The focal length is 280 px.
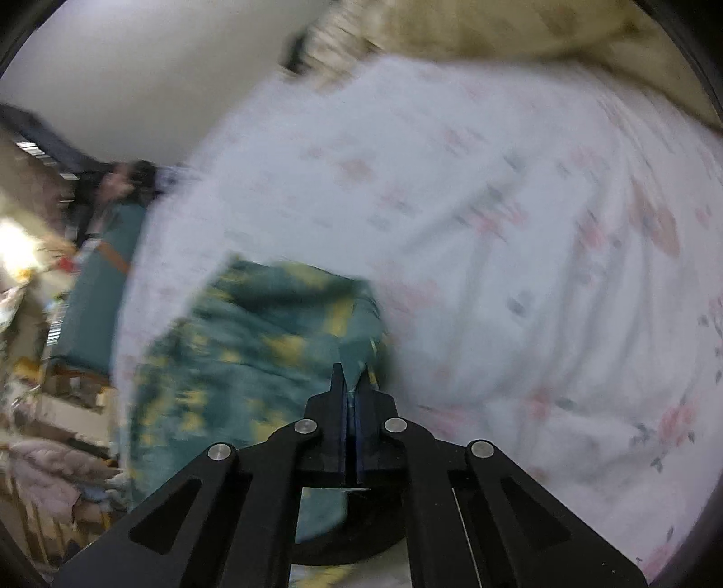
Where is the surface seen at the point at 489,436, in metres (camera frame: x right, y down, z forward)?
(0.076, 0.075, 0.126)

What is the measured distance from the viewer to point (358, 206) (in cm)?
26.2

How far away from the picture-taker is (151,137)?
39.24 inches

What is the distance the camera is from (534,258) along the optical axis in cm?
14.8

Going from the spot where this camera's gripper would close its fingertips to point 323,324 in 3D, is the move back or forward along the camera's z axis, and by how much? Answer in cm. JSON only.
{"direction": "forward", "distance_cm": 8.9}

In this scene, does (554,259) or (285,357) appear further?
(285,357)

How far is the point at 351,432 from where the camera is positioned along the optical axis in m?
0.09

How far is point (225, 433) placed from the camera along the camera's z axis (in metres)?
0.23

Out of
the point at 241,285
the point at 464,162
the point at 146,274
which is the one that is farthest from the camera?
the point at 146,274

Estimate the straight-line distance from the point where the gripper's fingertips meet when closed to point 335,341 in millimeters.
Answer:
78

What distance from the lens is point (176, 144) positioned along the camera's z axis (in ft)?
3.59

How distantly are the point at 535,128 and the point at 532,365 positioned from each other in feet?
0.72

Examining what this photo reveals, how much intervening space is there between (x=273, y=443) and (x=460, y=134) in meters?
0.29

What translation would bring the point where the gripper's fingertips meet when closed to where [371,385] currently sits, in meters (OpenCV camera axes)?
(0.007, -0.002, -0.019)

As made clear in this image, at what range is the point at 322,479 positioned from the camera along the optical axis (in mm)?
66

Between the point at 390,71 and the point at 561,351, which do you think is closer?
the point at 561,351

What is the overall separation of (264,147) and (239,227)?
0.777 ft

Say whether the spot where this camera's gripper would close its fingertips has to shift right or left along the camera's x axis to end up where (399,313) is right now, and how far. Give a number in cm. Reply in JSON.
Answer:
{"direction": "right", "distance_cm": 3.3}

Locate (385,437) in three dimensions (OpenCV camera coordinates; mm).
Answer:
(11, 41, 76)

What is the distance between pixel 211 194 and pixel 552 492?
29.44 inches

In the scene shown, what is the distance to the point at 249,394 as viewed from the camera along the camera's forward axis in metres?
0.23

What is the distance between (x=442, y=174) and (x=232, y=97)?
1450mm

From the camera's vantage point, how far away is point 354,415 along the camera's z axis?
0.09 metres

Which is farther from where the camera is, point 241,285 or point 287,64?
point 287,64

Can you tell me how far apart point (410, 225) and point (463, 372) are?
123 millimetres

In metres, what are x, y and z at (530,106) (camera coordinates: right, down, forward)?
(0.190, -0.206, 0.193)

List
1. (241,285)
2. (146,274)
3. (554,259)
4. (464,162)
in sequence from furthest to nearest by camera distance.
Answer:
1. (146,274)
2. (241,285)
3. (464,162)
4. (554,259)
